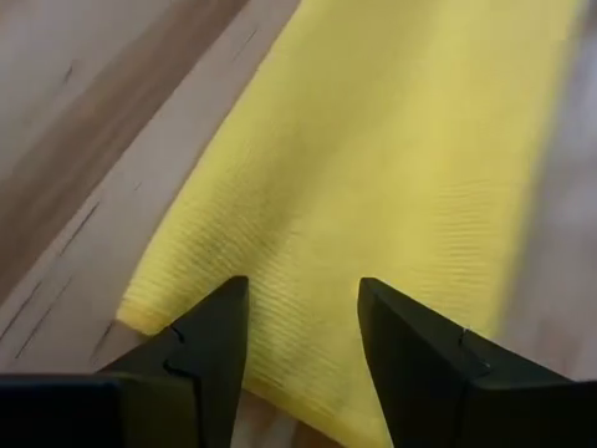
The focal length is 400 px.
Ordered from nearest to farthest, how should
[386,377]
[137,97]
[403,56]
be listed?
[386,377]
[137,97]
[403,56]

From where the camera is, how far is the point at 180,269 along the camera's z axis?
4.42 inches

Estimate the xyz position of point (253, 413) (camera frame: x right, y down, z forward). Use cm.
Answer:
(-1.4, 5.6, 11.8)

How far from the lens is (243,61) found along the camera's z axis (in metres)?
0.139

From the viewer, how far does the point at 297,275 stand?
0.129 metres

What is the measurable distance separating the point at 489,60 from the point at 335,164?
0.380ft

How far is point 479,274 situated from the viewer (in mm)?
167

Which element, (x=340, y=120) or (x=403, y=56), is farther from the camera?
(x=403, y=56)

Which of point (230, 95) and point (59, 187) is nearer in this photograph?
point (59, 187)

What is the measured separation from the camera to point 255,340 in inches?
4.66

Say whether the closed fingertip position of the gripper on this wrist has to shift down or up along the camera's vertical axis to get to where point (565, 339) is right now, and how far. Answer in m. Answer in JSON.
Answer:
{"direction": "down", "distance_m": 0.037}

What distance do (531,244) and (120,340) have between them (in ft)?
0.629

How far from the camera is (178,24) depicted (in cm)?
12.9

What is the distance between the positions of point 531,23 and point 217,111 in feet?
0.654

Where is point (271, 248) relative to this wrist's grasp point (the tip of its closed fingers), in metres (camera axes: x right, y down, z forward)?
(-0.012, -0.012, 0.017)

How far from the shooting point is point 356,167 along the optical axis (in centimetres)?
15.1

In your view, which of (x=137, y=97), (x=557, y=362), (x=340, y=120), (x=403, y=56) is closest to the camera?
(x=137, y=97)

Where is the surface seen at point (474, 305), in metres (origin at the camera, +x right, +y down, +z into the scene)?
(0.069, 0.032, 0.162)

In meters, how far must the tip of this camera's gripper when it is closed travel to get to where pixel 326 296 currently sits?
0.025

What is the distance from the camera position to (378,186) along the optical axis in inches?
6.10

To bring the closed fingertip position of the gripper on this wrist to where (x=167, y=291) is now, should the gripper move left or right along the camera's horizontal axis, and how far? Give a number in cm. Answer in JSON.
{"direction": "left", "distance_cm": 4.0}

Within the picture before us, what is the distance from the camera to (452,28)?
0.195 metres

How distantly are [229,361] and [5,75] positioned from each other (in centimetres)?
9.6

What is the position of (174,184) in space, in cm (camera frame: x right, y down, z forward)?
(-3.7, -1.2, 12.0)

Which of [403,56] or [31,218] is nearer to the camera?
[31,218]

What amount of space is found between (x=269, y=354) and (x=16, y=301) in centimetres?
6.9
